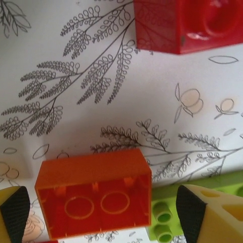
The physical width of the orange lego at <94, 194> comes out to 1.8 inches.
